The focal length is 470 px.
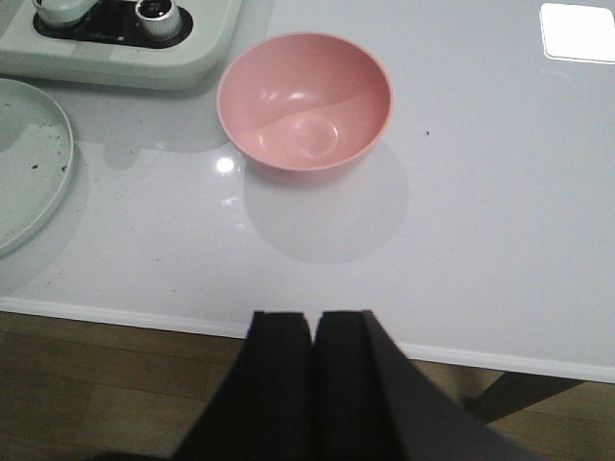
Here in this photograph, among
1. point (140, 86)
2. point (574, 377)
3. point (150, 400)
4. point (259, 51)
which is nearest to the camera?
point (574, 377)

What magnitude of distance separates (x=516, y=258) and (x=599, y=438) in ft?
2.91

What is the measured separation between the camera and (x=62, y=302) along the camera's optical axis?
35.1 cm

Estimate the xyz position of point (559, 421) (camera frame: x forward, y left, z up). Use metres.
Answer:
(1.007, -0.538, -0.426)

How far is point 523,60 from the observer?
451 millimetres

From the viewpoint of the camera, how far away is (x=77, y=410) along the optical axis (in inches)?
42.29

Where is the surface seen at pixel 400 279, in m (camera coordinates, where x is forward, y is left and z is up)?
(0.354, -0.071, -0.045)

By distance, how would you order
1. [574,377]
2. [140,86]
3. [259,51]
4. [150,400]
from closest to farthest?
[574,377] → [259,51] → [140,86] → [150,400]

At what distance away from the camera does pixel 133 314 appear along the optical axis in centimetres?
34.6

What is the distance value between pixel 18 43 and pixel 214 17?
0.525 feet

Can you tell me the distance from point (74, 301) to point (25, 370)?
3.126ft

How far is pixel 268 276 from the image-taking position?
358 mm

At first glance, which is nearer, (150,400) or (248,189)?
(248,189)

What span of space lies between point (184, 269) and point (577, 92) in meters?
0.38

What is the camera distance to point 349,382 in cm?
8.5

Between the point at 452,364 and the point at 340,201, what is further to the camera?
the point at 340,201

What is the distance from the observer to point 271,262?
0.36m

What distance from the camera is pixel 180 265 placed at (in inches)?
14.27

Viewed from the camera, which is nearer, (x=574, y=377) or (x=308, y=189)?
(x=574, y=377)

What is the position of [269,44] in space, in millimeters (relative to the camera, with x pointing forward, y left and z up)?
(383, 28, 141)

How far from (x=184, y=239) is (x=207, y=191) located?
4.6 centimetres

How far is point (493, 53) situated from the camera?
45.6cm

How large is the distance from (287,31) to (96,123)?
0.20m
